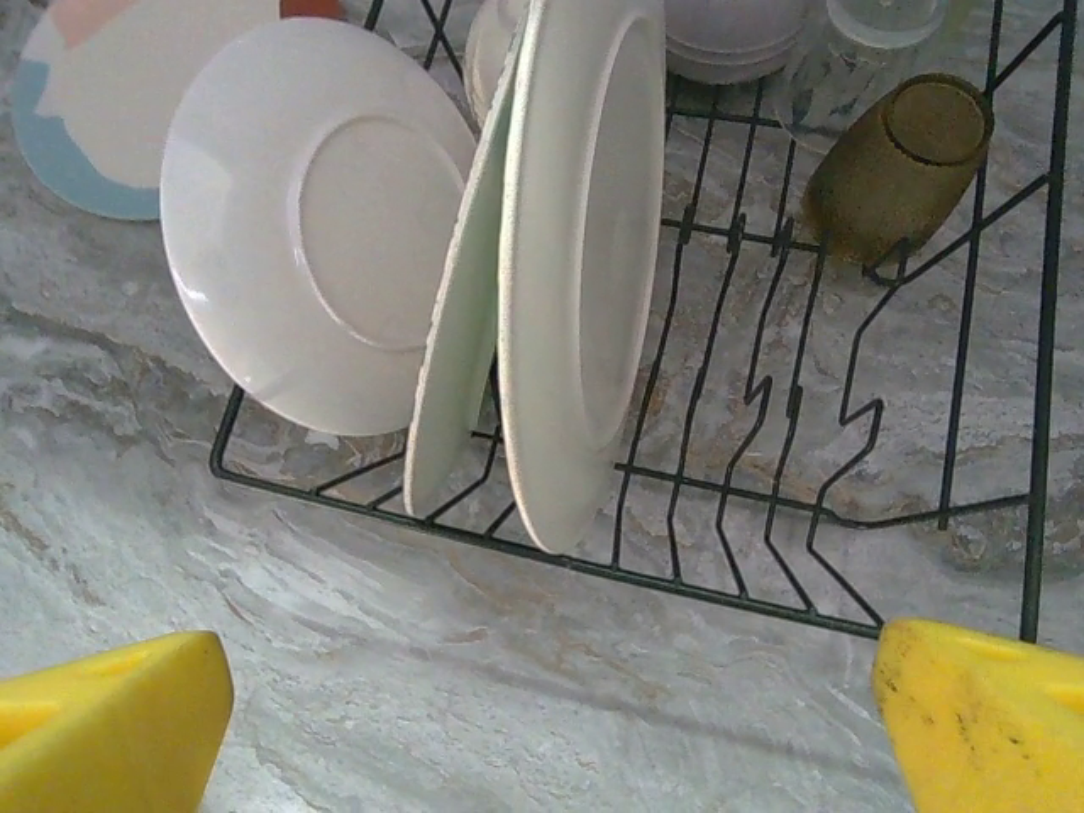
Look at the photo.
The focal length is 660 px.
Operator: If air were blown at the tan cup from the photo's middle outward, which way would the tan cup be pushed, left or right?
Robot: right
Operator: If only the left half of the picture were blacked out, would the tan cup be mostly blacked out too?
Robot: no
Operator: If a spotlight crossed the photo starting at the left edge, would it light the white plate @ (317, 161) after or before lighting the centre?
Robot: before
